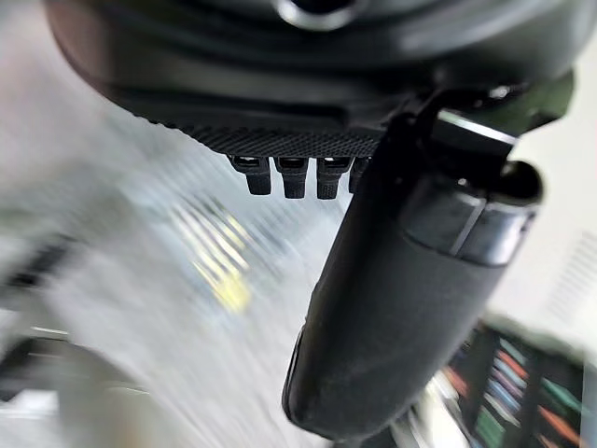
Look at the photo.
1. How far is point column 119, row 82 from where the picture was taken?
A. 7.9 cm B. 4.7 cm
B
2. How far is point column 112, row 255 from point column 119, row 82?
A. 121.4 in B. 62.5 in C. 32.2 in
C
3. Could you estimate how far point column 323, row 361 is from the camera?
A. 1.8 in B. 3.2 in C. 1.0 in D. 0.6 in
B
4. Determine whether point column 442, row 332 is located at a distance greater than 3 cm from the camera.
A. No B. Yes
B
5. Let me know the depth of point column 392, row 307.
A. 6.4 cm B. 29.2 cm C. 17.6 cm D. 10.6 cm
A
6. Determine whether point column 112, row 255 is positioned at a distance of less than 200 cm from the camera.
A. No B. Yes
B
